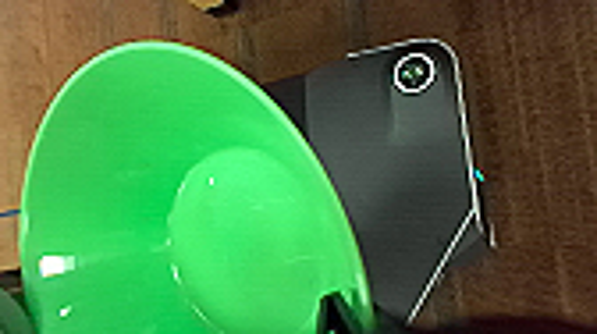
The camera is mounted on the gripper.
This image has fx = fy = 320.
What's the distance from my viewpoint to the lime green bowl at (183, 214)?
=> 7.2 inches
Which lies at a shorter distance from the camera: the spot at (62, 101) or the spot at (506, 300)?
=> The spot at (62, 101)
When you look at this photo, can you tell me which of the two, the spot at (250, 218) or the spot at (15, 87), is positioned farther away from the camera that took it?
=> The spot at (15, 87)
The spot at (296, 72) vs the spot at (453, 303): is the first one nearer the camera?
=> No
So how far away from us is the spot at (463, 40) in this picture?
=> 25.9 inches
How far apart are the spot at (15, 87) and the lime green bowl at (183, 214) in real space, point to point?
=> 75.5 inches
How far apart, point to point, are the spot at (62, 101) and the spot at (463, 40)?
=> 28.1 inches
